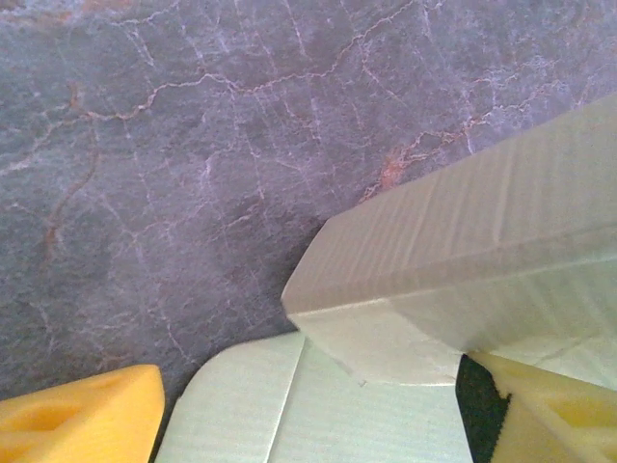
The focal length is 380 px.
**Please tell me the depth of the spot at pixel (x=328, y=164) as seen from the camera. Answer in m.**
Maybe 0.144 m.

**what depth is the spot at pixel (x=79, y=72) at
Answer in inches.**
Looks like 3.9 in.

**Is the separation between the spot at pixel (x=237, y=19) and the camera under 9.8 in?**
yes

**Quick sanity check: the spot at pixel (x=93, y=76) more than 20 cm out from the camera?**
no

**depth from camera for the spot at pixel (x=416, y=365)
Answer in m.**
Maybe 0.110 m.

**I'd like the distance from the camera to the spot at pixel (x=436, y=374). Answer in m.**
Roughly 0.110 m.

